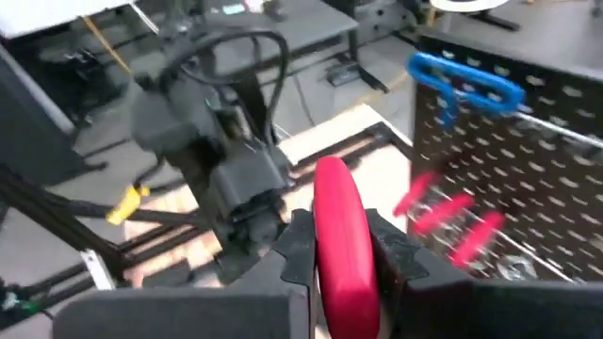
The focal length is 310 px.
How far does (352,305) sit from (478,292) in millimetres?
37

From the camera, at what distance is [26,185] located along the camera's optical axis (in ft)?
1.621

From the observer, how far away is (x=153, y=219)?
0.636m

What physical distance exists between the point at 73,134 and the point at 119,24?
41.41 inches

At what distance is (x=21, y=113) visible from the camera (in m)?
2.069

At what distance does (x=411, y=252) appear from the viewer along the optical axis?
0.233ft

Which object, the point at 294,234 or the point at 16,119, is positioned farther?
the point at 16,119

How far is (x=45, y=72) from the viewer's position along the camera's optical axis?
2.551m

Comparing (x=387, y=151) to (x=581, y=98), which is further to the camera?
(x=387, y=151)

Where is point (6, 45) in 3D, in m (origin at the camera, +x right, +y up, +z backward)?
(-2.197, 0.911, -2.209)

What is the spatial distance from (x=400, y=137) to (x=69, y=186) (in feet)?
8.238

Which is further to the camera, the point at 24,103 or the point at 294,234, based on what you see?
the point at 24,103

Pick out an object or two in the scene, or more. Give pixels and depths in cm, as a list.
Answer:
- red-handled screwdriver (341, 239): 7.9 cm

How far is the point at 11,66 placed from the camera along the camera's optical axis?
7.041 feet

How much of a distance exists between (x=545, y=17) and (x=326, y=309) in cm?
340.2

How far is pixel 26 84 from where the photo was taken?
2.254 meters

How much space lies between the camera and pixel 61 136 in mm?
2336

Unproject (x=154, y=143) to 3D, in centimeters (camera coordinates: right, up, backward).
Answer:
(-11.4, 2.0, -22.7)
